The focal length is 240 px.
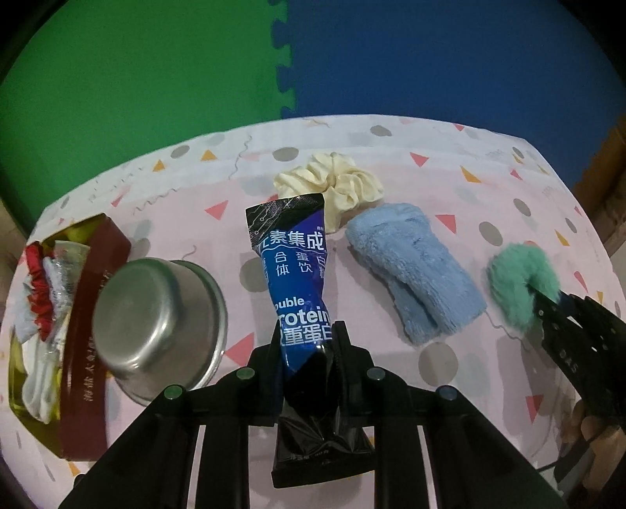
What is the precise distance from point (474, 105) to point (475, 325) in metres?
0.410

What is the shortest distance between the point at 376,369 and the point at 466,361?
11.8 cm

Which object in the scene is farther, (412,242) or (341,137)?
(341,137)

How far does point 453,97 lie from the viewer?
0.290 m

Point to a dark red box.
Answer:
[81,345]

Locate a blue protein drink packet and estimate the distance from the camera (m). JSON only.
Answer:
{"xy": [297, 269], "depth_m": 0.109}

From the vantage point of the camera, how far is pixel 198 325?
147 millimetres

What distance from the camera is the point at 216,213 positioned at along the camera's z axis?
224 mm

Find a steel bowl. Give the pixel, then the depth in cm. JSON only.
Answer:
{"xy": [156, 329], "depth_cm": 12.4}

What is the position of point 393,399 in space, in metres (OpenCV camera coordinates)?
(0.025, 0.041, 0.063)

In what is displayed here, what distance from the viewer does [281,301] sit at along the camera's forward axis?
101 millimetres

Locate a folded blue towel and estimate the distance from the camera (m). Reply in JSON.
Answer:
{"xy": [414, 269], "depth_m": 0.143}

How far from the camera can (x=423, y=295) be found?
13.9cm

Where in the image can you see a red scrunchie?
(37,285)

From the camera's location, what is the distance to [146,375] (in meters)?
0.118

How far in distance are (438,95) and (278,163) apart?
1.005 feet

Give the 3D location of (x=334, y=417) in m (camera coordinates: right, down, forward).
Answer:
(0.009, 0.062, 0.084)

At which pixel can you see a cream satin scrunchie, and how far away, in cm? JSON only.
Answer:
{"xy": [333, 183], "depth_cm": 20.5}

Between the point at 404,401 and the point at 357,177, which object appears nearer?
the point at 404,401

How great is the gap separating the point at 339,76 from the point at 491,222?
0.290 m

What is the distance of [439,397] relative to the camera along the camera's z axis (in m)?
0.062

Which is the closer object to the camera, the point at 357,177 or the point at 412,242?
the point at 412,242

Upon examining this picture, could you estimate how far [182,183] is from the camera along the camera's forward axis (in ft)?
0.838
